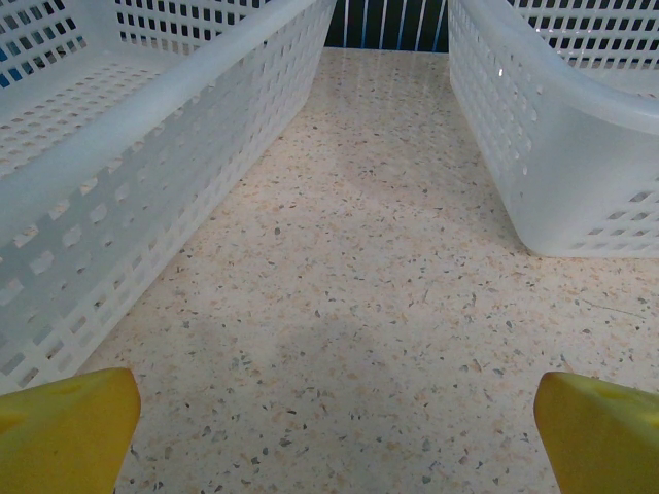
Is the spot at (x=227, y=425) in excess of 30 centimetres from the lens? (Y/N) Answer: N.
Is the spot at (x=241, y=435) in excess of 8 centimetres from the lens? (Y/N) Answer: Y.
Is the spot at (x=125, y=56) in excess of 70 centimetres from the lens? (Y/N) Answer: N.
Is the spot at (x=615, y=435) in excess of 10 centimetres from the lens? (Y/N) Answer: N.
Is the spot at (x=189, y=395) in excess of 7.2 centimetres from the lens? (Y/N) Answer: Y.
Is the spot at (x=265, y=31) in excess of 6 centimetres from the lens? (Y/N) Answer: Y.
